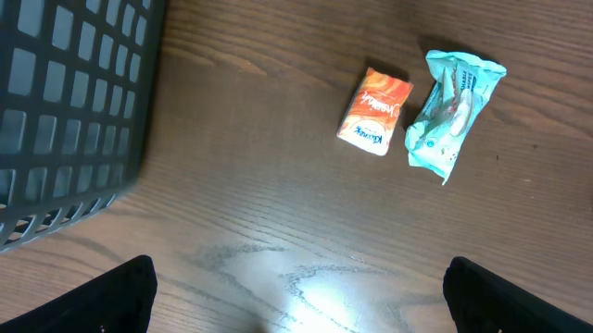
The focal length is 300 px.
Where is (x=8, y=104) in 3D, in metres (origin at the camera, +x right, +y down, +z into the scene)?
(-0.161, -0.035, 0.166)

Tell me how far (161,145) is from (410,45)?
29.3cm

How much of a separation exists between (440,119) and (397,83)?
5.2 centimetres

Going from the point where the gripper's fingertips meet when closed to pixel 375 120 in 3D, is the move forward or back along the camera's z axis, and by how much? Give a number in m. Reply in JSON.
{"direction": "forward", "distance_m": 0.189}

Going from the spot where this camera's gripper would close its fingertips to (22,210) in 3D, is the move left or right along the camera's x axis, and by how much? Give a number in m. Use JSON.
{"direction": "left", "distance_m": 0.174}

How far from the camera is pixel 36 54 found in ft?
0.582

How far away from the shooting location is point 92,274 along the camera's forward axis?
0.354m

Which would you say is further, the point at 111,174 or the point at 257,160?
the point at 257,160

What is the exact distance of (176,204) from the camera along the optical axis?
1.121ft

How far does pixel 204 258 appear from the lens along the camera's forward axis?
34.0 centimetres

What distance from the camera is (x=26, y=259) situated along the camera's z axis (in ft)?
1.188

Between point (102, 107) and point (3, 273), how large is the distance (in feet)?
0.962

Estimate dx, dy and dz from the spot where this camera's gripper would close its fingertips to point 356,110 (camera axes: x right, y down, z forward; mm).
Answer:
(56, -88, 193)

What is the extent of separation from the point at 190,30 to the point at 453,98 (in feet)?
0.939

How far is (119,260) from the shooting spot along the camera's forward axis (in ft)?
1.149

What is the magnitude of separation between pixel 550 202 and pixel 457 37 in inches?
7.63

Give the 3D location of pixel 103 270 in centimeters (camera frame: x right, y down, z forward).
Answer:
(-23.2, 12.3, 35.3)

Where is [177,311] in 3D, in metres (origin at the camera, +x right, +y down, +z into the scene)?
(-0.140, 0.166, 0.344)

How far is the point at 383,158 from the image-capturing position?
1.045 feet

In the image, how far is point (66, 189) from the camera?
22.3 cm

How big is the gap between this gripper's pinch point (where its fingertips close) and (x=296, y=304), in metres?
0.263

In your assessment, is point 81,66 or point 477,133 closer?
point 81,66

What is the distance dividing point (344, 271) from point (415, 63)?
0.767 feet

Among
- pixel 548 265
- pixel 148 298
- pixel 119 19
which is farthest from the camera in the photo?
pixel 548 265

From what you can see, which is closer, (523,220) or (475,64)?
(475,64)

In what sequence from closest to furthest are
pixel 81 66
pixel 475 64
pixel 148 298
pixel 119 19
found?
pixel 148 298 < pixel 81 66 < pixel 119 19 < pixel 475 64

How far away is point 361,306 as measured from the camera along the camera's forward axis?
1.060 feet
